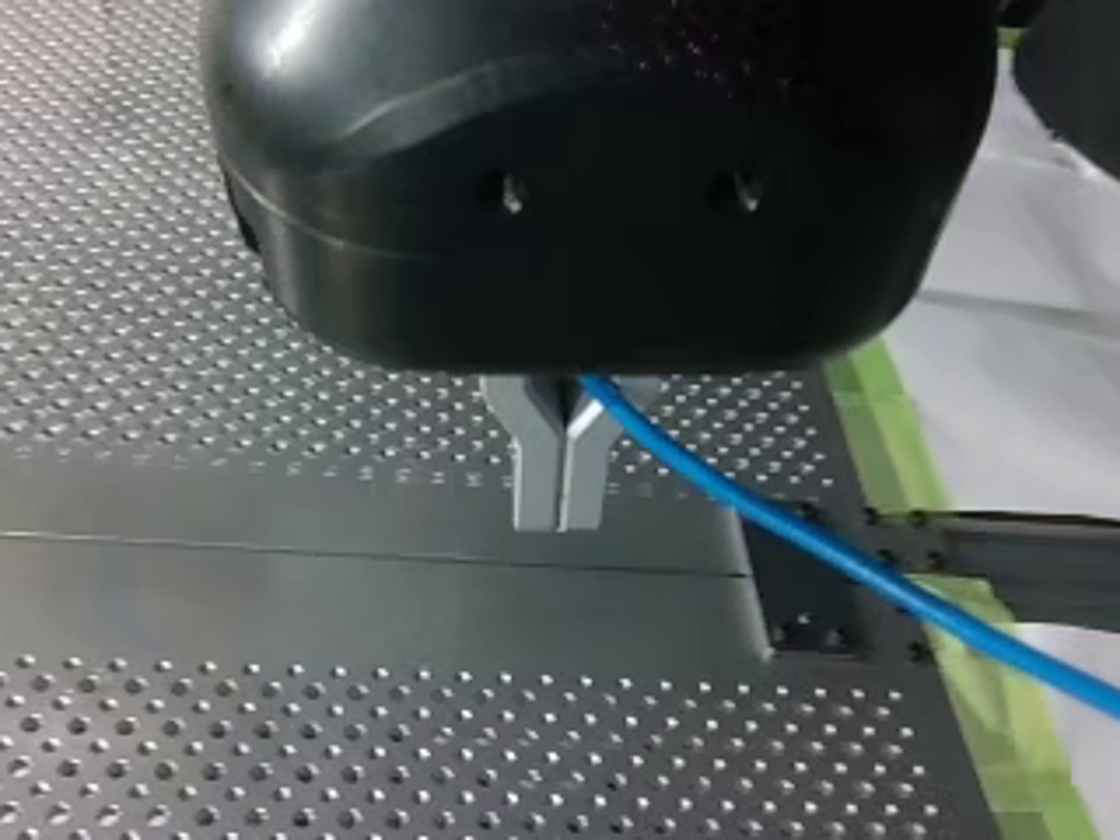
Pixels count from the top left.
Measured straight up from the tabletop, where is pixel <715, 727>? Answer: Its height is 0.0 centimetres.
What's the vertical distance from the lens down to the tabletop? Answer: The camera is at 45.0 centimetres.
